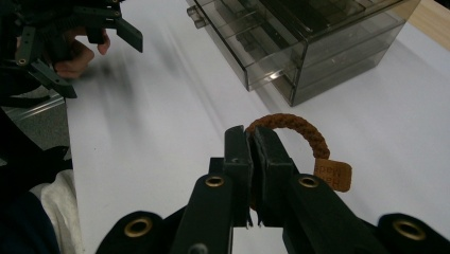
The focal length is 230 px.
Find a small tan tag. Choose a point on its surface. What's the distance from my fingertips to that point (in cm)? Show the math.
Where the fingertips would meet: at (242, 140), depth ≈ 11.2 cm
Small tan tag: at (333, 170), depth ≈ 8.6 cm
Ahead = object depth - fingertip depth = 8.6 - 11.2 = -2.6 cm
Right of the fingertips ≈ 3.2 cm
Down from the fingertips ≈ 1.0 cm
Straight-line distance = sqrt(ahead^2 + right^2 + down^2) = sqrt((-2.6)^2 + 3.2^2 + 1.0^2) = 4.2 cm
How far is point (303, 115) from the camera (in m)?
0.28
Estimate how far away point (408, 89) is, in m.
0.28
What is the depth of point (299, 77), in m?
0.24
